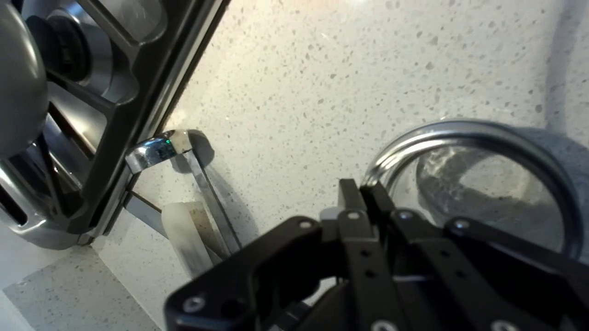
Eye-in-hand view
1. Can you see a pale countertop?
Yes.
